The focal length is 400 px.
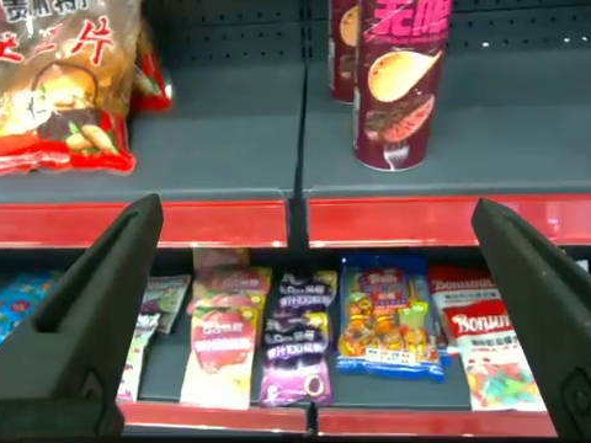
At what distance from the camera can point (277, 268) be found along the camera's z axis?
791 millimetres

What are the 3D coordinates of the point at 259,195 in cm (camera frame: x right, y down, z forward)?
(-3.0, -2.1, 32.9)

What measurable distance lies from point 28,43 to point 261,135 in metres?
0.253

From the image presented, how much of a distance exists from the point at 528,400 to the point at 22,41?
0.794 m

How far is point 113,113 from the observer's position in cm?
39.9

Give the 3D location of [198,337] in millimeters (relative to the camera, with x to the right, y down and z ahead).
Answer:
(-166, 200, 684)

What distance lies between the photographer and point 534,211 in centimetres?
31.1

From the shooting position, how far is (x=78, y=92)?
0.372m

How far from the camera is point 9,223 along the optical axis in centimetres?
36.5

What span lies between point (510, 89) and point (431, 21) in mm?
234

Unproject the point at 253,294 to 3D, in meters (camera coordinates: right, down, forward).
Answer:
(-0.078, 0.135, 0.737)

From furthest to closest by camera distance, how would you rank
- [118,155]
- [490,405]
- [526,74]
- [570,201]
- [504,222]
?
1. [490,405]
2. [526,74]
3. [118,155]
4. [570,201]
5. [504,222]

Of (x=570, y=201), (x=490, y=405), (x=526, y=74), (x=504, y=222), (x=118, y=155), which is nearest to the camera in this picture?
(x=504, y=222)

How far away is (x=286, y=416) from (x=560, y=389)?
0.606 metres

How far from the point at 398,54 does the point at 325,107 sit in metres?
0.160

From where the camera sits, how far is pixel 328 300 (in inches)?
28.35

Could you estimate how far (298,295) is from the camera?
73.7 cm

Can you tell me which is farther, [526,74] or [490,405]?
[490,405]

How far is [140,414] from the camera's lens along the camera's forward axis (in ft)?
2.198

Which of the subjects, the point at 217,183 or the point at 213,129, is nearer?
the point at 217,183

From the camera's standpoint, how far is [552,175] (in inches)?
12.77

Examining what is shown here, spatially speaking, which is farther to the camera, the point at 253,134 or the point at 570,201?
the point at 253,134

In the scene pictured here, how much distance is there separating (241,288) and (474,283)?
0.425 metres
